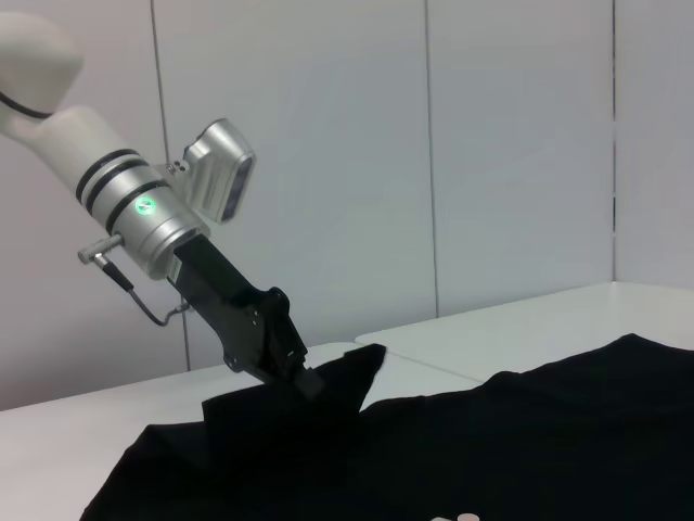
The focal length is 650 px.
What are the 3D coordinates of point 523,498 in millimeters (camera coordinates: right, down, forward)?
(115, 160, 449)

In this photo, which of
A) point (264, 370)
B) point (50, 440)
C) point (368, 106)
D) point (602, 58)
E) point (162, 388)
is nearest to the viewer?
point (264, 370)

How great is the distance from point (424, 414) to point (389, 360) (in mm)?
211

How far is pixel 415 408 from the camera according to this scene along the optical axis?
2.020 ft

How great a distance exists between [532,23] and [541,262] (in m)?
0.408

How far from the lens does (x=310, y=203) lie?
965 mm

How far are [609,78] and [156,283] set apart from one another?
34.38 inches

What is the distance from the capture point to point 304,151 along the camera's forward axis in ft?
3.125

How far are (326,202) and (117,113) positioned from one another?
31.0 cm

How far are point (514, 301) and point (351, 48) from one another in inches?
20.27

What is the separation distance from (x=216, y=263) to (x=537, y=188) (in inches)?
30.68

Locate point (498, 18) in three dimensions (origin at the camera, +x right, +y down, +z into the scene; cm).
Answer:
(23.5, -39.6, 107.7)

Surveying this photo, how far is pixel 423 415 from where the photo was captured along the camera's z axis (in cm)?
60.8

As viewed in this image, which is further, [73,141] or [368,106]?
[368,106]

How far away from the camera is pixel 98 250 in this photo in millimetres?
542

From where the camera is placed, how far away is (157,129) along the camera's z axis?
86.1 cm

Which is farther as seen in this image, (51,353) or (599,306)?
(599,306)

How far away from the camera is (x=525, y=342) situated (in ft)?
2.865

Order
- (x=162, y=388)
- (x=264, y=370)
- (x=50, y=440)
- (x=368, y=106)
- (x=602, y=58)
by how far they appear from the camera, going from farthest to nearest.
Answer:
(x=602, y=58) > (x=368, y=106) > (x=162, y=388) > (x=50, y=440) > (x=264, y=370)

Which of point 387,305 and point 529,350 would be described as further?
point 387,305

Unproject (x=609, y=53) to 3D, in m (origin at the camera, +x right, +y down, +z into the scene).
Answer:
(0.461, -0.376, 1.195)

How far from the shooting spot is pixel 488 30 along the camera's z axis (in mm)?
1071

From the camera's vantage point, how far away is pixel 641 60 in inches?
45.46
